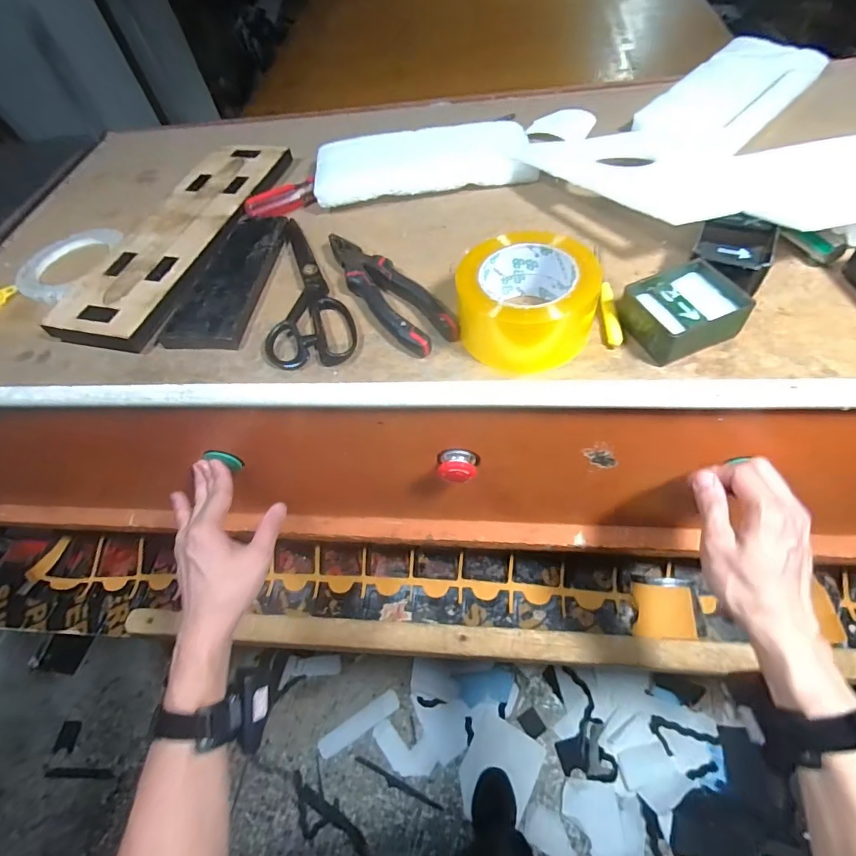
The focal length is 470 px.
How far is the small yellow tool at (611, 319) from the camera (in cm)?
40.2
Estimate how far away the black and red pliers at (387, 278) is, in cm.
45.3
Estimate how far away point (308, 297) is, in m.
0.468
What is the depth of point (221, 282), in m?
0.486
